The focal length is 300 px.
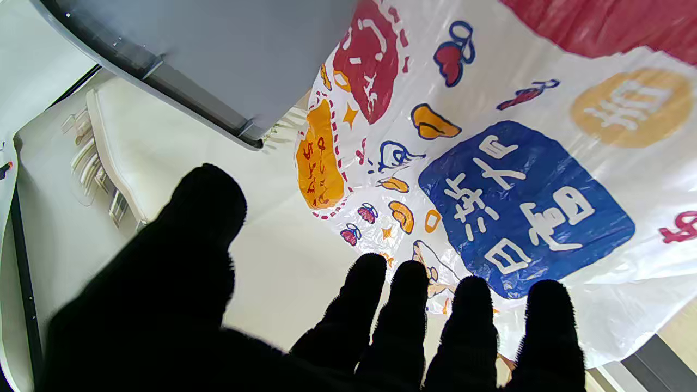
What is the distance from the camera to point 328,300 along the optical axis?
54.2cm

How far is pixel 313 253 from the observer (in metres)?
0.575

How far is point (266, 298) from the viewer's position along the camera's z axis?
1.837ft

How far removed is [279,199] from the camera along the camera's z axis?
621 millimetres

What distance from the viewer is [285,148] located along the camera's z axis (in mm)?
662

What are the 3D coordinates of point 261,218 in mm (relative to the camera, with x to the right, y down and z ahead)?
(-189, 41, 612)

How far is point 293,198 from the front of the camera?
61.7 centimetres

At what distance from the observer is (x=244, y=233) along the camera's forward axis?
60.7cm

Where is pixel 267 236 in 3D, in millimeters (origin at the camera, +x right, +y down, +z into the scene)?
(-173, 77, 597)

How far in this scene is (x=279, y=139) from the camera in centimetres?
67.2

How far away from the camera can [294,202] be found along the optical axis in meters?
0.614
